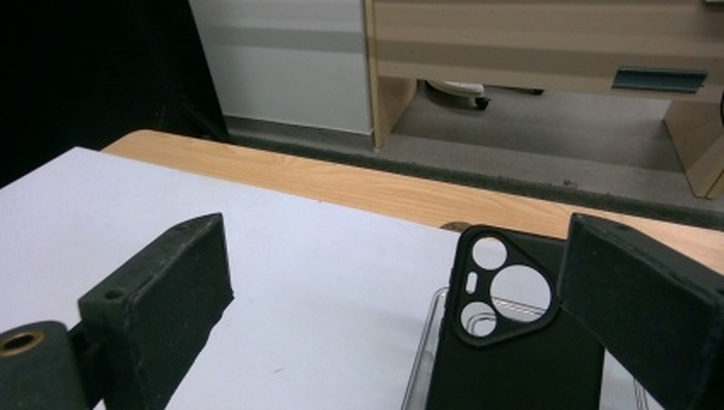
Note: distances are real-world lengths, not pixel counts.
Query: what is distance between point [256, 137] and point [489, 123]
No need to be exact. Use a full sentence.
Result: The distance from point [256, 137] to point [489, 123] is 1096mm.
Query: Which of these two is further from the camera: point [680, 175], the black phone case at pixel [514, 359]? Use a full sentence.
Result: Of point [680, 175] and the black phone case at pixel [514, 359], the more distant from the viewpoint is point [680, 175].
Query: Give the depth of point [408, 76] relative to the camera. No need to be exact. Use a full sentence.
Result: The distance between the lens and point [408, 76] is 1382mm.
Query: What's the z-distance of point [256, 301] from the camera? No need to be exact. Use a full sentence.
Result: From the look of it, point [256, 301] is 304mm from the camera.
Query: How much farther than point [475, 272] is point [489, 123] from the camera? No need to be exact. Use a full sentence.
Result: Taking point [475, 272] as the reference, point [489, 123] is farther away by 1523mm.
